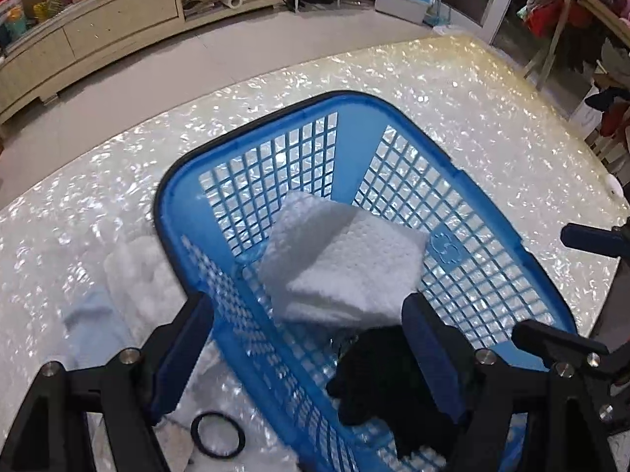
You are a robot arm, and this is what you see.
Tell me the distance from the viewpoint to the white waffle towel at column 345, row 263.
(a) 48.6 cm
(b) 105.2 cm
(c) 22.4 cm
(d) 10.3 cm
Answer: c
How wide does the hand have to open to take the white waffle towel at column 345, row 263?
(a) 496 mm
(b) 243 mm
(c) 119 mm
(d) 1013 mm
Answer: c
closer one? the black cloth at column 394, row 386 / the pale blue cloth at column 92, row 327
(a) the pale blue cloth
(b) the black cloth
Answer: b
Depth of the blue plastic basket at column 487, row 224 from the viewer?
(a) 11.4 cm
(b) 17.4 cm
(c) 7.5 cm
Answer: b
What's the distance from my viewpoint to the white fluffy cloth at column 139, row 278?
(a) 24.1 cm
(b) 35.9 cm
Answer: a
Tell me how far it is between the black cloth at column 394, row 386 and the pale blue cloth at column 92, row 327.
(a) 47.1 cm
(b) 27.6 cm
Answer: b
